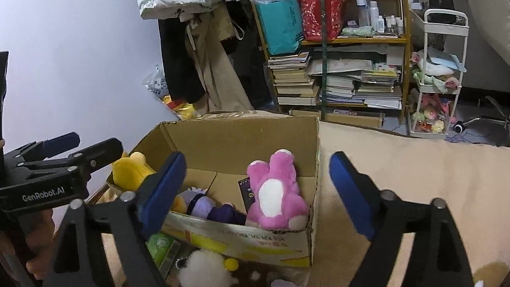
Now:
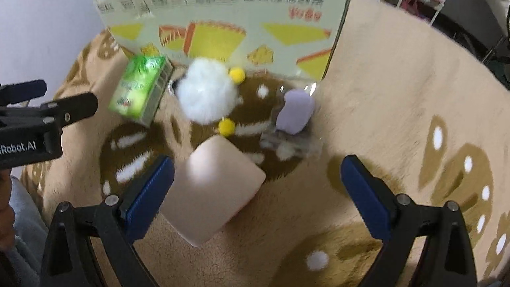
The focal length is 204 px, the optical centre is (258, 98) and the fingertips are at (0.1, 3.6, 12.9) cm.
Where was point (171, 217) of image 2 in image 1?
out of view
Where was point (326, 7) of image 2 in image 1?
[289, 241]
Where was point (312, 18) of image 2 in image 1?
[280, 246]
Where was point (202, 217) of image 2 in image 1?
out of view
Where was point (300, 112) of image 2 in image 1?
out of view
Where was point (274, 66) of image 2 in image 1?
[262, 261]
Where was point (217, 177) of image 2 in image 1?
out of view
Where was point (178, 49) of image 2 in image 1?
[182, 237]
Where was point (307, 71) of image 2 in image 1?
[291, 264]
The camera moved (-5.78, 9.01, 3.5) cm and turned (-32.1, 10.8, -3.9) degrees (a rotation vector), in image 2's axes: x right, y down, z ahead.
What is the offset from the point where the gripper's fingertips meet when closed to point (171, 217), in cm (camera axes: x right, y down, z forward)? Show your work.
In image 1: out of view, so can't triangulate
Depth ≈ 11.4 cm
Right of the camera ≈ -6.0 cm
Down from the camera ≈ 8.3 cm
From the fingertips = (right, down, depth) - fingertips = (-6.0, 8.3, 11.4) - (0.1, 3.6, 12.9) = (-6.1, 4.7, -1.5) cm
Between the fingers? no
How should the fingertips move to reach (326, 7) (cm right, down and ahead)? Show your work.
In image 1: (289, 241)
Lens distortion: too large to triangulate
Depth ≈ 13.0 cm
Right of the camera ≈ 4.9 cm
Down from the camera ≈ -6.5 cm
From the fingertips = (right, down, depth) - fingertips = (4.9, -6.5, 13.0) - (0.1, 3.6, 12.9) = (4.8, -10.1, 0.1) cm
Between the fingers? no
